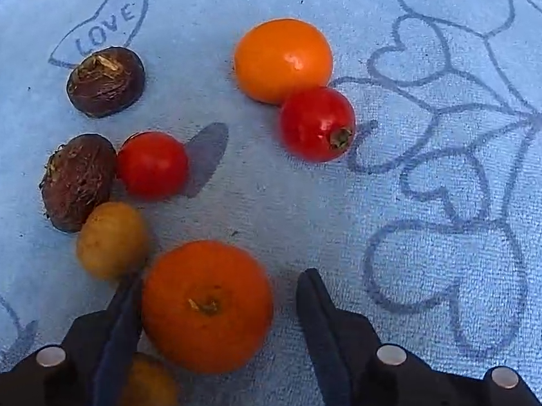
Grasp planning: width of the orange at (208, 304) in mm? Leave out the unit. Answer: 36
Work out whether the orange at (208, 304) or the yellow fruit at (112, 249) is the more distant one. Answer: yellow fruit
